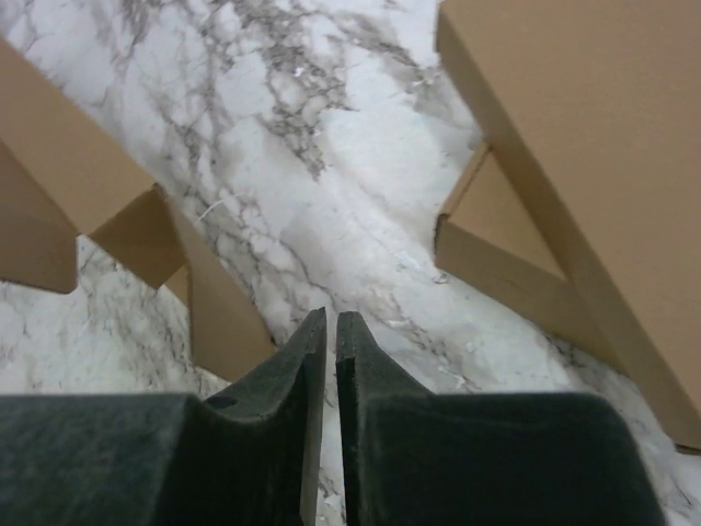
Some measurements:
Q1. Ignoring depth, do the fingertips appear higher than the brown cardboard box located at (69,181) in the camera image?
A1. No.

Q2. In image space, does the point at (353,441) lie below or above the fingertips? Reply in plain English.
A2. The point at (353,441) appears below the fingertips in the shot.

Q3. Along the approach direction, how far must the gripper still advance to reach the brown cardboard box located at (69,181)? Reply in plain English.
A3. Projected onto the approach axis, the distance from the fingertips to the brown cardboard box located at (69,181) comes to 1.3 inches.

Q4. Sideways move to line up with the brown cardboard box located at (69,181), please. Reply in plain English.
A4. Compared with the fingertips, the brown cardboard box located at (69,181) sits off to the side by 3.4 inches left.

